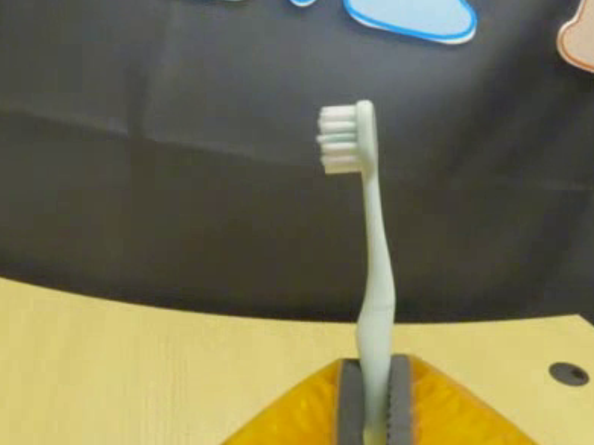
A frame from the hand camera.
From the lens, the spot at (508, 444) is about 8.4cm away.
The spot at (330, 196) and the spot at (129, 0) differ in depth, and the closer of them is the spot at (129, 0).
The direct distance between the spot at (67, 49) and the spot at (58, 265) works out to 30.7cm.
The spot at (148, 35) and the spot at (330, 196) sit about 31.6cm from each other.
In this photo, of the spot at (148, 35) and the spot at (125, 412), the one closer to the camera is the spot at (125, 412).
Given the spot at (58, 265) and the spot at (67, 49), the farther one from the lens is the spot at (58, 265).
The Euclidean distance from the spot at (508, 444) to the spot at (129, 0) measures 58.1cm.
